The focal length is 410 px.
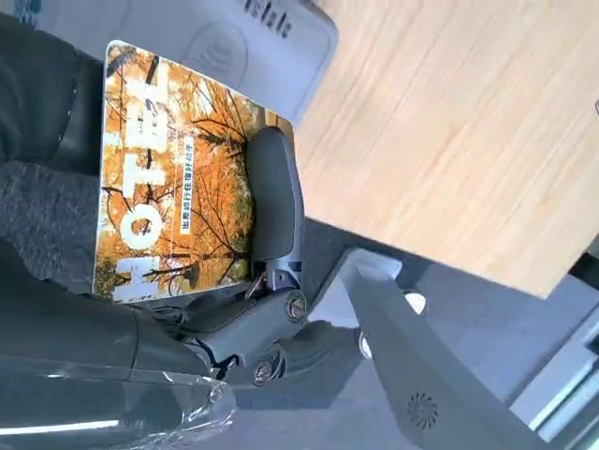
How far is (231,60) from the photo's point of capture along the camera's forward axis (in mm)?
172

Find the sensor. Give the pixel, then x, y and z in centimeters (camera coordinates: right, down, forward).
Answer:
(214, 32), at (-3.5, -7.9, 16.4)

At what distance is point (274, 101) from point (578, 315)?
331.2 centimetres

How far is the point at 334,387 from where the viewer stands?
1.847 meters

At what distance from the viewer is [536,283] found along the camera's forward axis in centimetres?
47.7

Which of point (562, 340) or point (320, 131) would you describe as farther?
point (562, 340)

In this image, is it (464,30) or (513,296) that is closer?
(464,30)

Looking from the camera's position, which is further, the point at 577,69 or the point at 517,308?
the point at 517,308

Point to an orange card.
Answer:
(170, 179)

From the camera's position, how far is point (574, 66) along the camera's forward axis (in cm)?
32.5

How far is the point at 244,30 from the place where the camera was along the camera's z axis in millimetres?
170

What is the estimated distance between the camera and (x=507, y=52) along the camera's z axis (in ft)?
0.939

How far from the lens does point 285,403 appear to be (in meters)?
1.733

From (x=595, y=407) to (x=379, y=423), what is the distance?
2171mm

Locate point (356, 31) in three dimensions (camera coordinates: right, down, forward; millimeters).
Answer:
(31, -107, 226)

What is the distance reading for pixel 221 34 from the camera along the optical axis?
166 millimetres

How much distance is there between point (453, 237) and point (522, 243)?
10.5 cm

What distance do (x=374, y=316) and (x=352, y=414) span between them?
3.162ft

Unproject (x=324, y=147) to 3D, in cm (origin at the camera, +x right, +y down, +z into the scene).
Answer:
(1.5, -4.8, 25.3)
